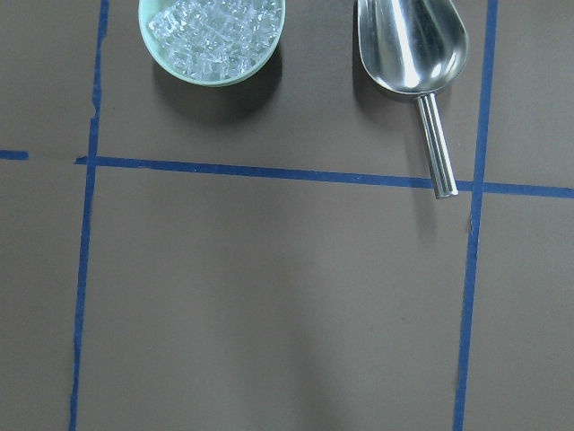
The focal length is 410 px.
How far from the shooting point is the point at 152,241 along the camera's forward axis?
43.7cm

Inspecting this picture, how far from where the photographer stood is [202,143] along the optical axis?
43.3cm

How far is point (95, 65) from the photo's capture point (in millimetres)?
441

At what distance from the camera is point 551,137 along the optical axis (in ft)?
1.341

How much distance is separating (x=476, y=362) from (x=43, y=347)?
1.489ft

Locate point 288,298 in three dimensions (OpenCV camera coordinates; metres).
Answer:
(0.000, 0.087, 0.428)

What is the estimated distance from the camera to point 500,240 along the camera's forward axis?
0.413 meters

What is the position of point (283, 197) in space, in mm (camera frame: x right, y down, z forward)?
(-4, -17, 428)

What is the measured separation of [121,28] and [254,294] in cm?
31.3

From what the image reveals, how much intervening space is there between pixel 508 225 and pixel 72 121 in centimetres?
46.4

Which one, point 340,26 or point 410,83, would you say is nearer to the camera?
point 410,83

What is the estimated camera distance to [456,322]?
416mm

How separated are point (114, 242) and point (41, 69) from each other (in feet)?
0.666

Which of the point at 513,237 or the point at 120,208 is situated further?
the point at 120,208

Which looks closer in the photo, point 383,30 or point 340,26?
point 383,30

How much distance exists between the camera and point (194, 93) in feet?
1.424

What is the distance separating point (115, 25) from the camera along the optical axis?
439 mm

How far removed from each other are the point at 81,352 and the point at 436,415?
37.6cm

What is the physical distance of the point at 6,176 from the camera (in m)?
0.448

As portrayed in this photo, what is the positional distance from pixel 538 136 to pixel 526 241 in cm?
10.6

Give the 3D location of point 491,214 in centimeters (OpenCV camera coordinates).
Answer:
(20.2, 0.0, 41.3)
